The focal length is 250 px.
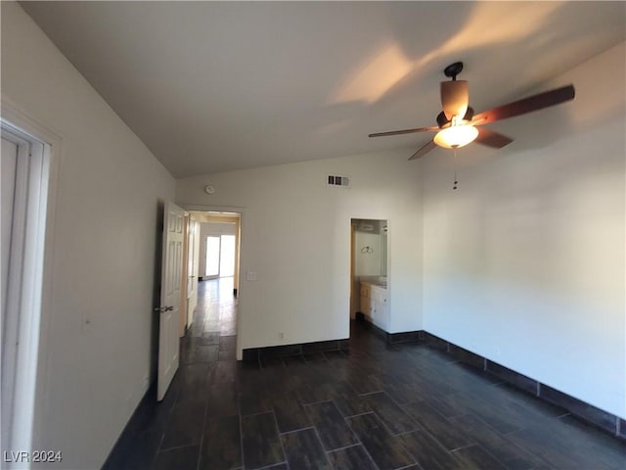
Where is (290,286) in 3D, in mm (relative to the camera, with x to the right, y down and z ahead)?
(-322, 751, 3617)

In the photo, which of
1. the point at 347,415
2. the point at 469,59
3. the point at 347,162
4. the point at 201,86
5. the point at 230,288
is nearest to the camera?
the point at 201,86

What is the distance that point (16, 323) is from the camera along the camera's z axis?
1.04 m

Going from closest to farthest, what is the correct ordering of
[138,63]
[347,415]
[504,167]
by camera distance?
[138,63], [347,415], [504,167]

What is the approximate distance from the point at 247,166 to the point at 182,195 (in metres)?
0.95

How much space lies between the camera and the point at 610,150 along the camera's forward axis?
218cm

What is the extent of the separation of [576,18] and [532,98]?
71 cm

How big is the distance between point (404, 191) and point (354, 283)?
7.14ft

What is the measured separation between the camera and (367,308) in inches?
195

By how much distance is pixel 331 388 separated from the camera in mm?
2775

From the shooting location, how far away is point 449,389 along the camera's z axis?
2.78m

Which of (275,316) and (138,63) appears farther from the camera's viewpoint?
(275,316)

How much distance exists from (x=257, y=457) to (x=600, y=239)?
11.3ft

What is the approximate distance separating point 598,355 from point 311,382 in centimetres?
275

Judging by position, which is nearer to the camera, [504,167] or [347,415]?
[347,415]

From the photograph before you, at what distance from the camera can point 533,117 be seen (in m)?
2.76

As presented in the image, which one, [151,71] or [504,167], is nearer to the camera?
[151,71]

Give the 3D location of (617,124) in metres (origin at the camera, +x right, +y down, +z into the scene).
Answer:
(2.64, -0.95, 2.14)

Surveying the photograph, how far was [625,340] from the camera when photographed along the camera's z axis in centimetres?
208

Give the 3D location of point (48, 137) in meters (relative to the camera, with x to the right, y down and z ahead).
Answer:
(-1.16, -0.43, 1.09)

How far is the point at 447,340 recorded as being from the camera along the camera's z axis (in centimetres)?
377

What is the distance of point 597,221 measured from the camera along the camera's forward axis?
2250mm

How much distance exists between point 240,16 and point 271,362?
354cm
